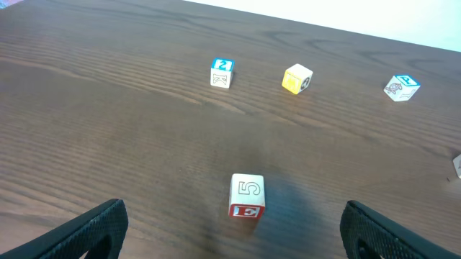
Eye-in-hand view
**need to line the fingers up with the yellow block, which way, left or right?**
Right.

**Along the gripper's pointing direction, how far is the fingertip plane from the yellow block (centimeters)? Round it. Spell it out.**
Twenty-eight centimetres.

